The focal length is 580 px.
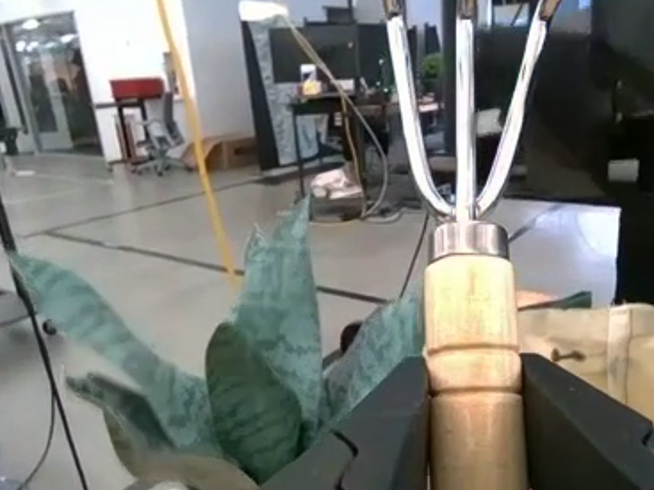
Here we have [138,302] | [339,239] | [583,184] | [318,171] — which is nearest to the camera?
[583,184]

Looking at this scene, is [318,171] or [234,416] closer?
[234,416]

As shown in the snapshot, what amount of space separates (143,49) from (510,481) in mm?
6769

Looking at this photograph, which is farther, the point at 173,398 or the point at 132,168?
the point at 132,168

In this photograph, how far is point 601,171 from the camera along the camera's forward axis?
174 millimetres

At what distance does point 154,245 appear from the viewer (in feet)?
14.550

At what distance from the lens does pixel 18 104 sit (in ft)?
20.394

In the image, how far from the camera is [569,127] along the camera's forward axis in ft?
0.529

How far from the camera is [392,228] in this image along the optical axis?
4.257 metres

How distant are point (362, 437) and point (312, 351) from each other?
20.0 centimetres

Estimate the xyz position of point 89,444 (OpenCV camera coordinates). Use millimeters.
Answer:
(-794, 681, 2057)

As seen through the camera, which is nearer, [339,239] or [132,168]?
[339,239]

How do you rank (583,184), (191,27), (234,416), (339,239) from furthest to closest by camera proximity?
1. (191,27)
2. (339,239)
3. (234,416)
4. (583,184)

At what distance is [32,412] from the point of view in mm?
2297

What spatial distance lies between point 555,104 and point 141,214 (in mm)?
5449

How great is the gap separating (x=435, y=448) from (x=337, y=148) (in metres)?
5.152

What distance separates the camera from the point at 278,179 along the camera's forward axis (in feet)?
19.439

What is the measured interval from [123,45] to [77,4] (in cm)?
51.4

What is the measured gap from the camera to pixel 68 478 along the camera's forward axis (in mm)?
1875

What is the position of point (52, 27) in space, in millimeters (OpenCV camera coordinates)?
(-2609, -2092, 6106)

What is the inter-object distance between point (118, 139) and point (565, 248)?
4874 mm

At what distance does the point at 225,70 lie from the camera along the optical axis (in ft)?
20.650

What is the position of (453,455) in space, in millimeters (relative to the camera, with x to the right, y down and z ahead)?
(20, 33, 88)
